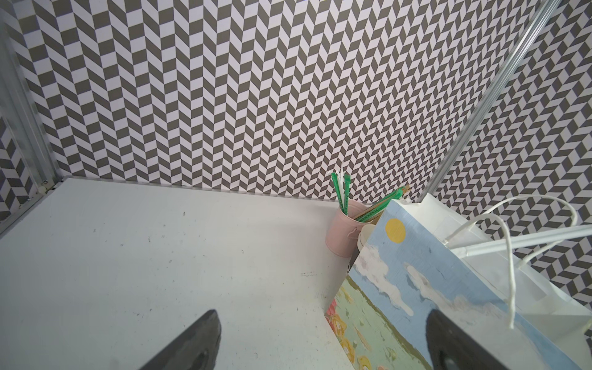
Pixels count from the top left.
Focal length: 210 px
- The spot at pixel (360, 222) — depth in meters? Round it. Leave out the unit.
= 0.51
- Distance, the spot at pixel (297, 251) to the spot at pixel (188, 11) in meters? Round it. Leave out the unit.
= 0.53
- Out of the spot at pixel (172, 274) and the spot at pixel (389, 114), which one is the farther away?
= spot at pixel (389, 114)
